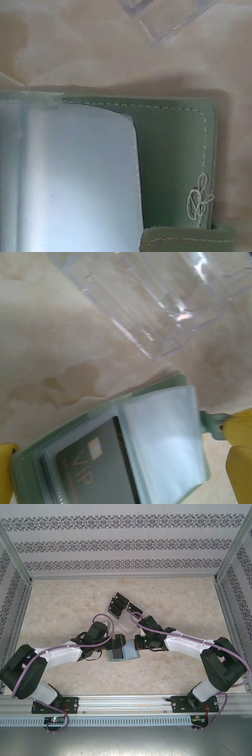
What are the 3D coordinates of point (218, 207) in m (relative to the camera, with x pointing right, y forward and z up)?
(0.031, 0.125, -0.027)

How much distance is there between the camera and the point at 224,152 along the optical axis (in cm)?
12.4

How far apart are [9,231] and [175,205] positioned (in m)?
0.064

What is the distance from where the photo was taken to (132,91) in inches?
5.37

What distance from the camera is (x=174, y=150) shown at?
0.418 feet

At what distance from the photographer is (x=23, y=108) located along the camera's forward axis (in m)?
0.140

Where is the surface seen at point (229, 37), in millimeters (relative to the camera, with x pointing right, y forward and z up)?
(34, 123, 29)

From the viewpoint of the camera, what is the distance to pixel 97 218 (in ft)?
0.432

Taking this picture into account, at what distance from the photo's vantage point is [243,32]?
121 millimetres

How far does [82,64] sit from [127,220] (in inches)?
2.35

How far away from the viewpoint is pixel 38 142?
0.137 meters

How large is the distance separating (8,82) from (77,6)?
43mm

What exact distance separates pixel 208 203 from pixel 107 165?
0.036 meters

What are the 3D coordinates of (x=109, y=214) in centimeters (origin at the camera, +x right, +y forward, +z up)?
(-0.6, 13.0, -3.0)

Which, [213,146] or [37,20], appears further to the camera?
[37,20]

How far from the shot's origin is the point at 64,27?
5.78 inches

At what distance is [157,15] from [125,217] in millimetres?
71

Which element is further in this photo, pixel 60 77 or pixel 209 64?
pixel 60 77

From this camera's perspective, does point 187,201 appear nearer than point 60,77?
Yes

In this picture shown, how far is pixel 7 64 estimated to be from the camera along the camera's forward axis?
6.22 inches

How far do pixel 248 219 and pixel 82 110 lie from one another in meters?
0.067
